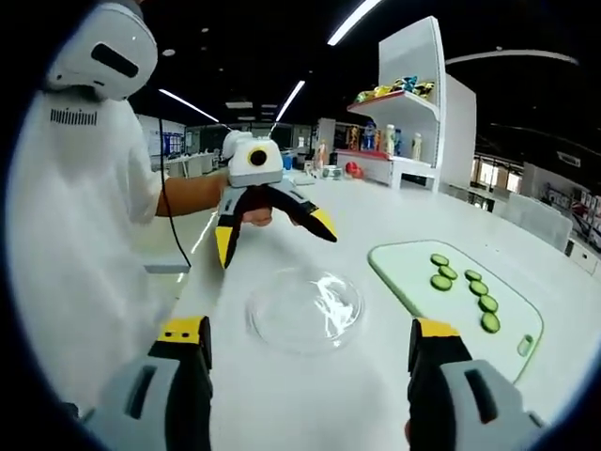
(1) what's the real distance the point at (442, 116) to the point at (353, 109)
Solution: It comes to 69.7 cm.
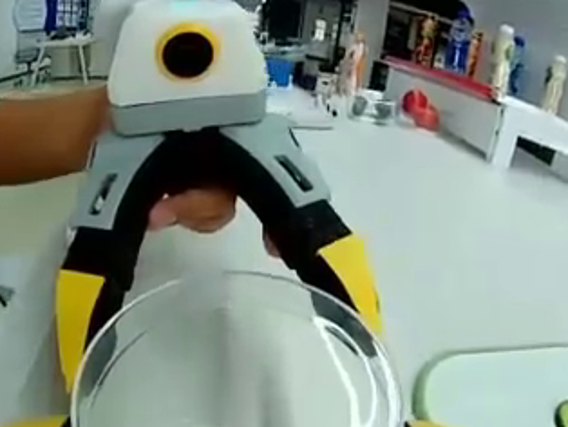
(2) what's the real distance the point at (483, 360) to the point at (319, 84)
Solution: It comes to 103.1 cm.
